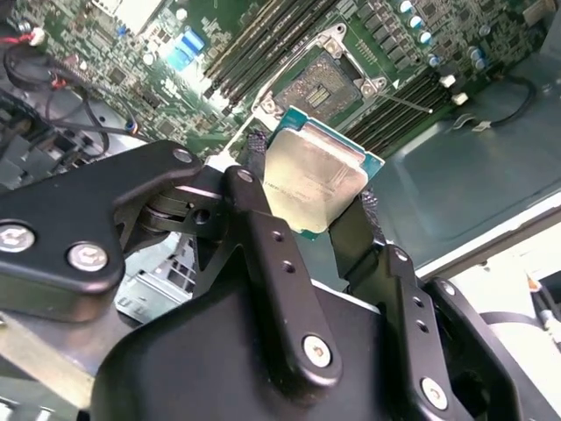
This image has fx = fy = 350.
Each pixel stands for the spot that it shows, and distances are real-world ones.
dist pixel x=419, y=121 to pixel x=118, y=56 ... 26cm
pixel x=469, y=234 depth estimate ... 21cm
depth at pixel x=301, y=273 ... 8cm
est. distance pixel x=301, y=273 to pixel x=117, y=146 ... 33cm
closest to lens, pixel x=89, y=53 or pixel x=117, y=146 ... Pixel x=89, y=53
